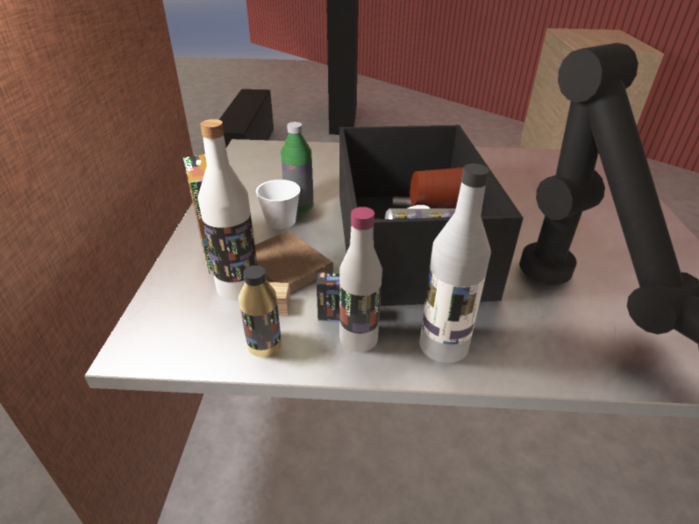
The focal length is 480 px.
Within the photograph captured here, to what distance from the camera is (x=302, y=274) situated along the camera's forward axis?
85.6 centimetres

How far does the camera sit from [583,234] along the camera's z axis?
1010mm

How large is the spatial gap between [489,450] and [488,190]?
0.942 meters

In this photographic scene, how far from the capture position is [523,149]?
1.354 metres

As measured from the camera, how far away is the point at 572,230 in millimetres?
828

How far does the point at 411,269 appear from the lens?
2.562ft

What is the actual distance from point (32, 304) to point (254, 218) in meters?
0.441

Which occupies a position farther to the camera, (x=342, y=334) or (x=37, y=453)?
(x=37, y=453)

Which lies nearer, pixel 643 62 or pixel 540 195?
pixel 540 195

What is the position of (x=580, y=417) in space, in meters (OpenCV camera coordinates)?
(0.747, 0.505, 1.560)

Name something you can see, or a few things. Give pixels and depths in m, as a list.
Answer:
- box (291, 260): 0.889 m
- bottle (260, 313): 0.677 m

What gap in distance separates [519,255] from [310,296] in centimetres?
42.2

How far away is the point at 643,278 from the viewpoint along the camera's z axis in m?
0.716

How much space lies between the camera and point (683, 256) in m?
0.951

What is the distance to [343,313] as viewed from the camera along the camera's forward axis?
70.9 centimetres

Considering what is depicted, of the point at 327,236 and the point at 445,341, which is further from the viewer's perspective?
the point at 327,236

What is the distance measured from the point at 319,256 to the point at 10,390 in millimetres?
529

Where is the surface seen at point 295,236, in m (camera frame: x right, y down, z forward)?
(-0.108, -0.051, 0.954)
